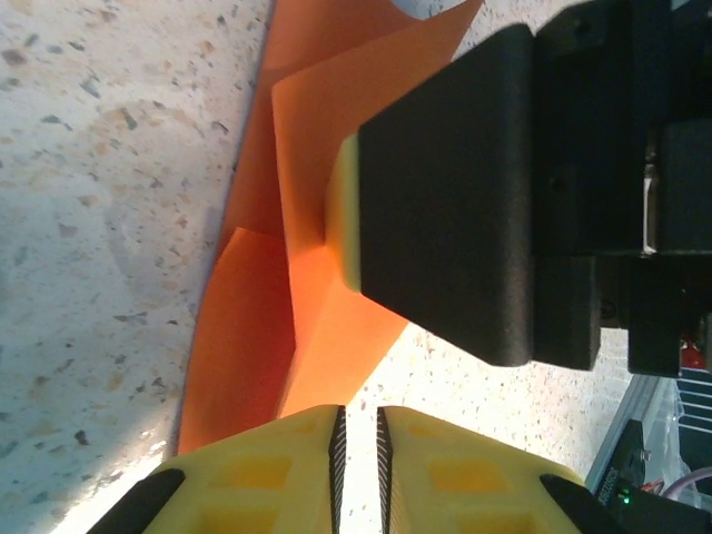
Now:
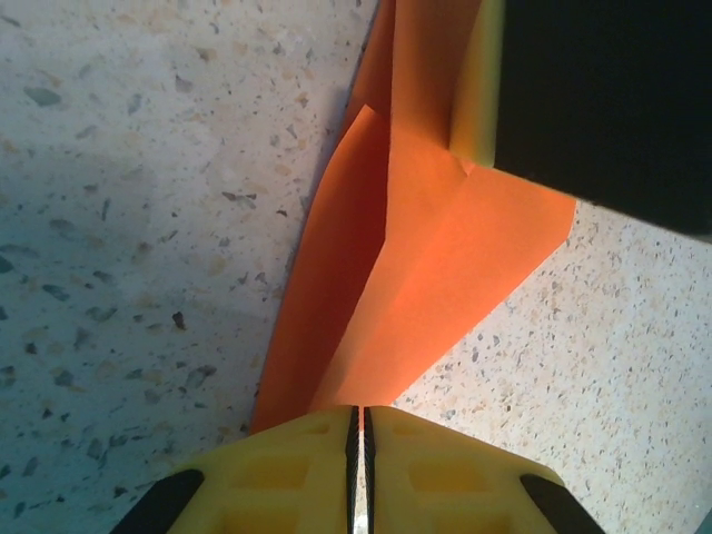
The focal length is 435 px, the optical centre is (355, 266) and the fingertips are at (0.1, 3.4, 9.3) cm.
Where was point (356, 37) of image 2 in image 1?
[226, 159]
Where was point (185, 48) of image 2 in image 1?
[66, 199]
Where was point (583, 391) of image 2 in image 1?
[463, 412]
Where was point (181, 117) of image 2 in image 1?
[68, 258]
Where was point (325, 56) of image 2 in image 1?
[199, 181]
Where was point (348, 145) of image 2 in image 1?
[227, 253]
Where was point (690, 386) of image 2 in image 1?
[554, 386]
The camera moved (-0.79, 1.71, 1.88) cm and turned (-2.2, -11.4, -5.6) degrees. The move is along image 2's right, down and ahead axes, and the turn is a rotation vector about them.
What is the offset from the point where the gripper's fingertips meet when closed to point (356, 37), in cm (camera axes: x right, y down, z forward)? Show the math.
In image 1: (226, 159)
Lens distortion: small
With the camera's turn undone = (226, 159) rotated by (2.2, 11.4, 5.6) degrees = (326, 138)
Disparity in y = 138 − 37 = 101 px
Pixels from centre = 138 − 266 = -128 px
Depth = (focal length × move down − pixels from centre × move ahead) / disparity = (435 × 1.71 − (-128) × 1.88) / 101 = (743.85 − (-240.64)) / 101 = 984.49 / 101 = 9.7 cm
Right of the camera = (x − centre x) × depth / focal length = (356 − 355) × 9.7 / 435 = 0.0 cm
Down from the camera = (y − centre y) × depth / focal length = (37 − 266) × 9.7 / 435 = -5.1 cm
From the fingertips = (right, down, depth) − fingertips = (0.0, -5.1, 9.7) − (0.1, 3.4, 9.3) = (-0.1, -8.5, 0.4) cm
Between the fingers? no
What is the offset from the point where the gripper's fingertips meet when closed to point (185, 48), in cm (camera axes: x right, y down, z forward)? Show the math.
In image 1: (66, 199)
Lens distortion: small
With the camera's turn undone = (66, 199) rotated by (2.2, 11.4, 5.6) degrees = (183, 168)
Disparity in y = 168 − 48 = 120 px
Pixels from centre = 168 − 266 = -98 px
Depth = (focal length × move down − pixels from centre × move ahead) / disparity = (435 × 1.71 − (-98) × 1.88) / 120 = (743.85 − (-184.24)) / 120 = 928.09 / 120 = 7.7 cm
Right of the camera = (x − centre x) × depth / focal length = (185 − 355) × 7.7 / 435 = -3.0 cm
Down from the camera = (y − centre y) × depth / focal length = (48 − 266) × 7.7 / 435 = -3.9 cm
From the fingertips = (right, down, depth) − fingertips = (-3.0, -3.9, 7.7) − (0.1, 3.4, 9.3) = (-3.1, -7.3, -1.6) cm
Between the fingers? no
